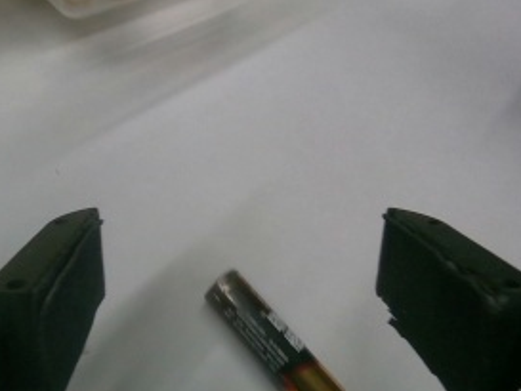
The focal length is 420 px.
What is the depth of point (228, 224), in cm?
16.1
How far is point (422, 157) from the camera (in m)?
0.206
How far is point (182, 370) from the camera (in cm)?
12.9
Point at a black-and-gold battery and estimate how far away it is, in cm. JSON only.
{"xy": [273, 346], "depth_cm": 12.2}
